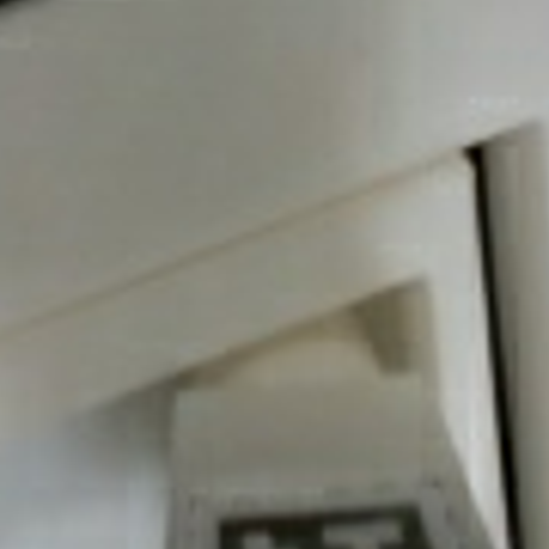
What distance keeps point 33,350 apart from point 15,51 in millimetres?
20

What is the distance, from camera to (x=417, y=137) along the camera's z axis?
116mm

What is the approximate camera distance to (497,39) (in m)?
0.12

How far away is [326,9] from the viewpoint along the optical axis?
0.370ft

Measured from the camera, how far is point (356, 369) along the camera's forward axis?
0.11 meters

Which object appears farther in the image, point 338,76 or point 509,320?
point 509,320

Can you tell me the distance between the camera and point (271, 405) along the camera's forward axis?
4.20 inches

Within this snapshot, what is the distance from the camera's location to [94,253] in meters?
0.11

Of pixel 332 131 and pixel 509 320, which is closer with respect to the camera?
pixel 332 131

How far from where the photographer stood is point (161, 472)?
0.474 feet

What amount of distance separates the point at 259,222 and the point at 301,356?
1.1 centimetres

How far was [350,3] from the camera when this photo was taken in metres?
0.11

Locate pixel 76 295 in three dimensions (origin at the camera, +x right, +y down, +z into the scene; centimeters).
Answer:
(-2.4, 0.1, 11.5)

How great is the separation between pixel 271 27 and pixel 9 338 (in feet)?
0.12

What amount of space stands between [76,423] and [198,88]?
4.3cm

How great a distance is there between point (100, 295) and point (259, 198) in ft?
0.07

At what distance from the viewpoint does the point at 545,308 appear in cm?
12.3

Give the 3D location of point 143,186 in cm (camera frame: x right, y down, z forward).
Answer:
(-1.6, -0.6, 11.4)

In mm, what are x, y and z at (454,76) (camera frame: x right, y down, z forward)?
(22, -13, 115)
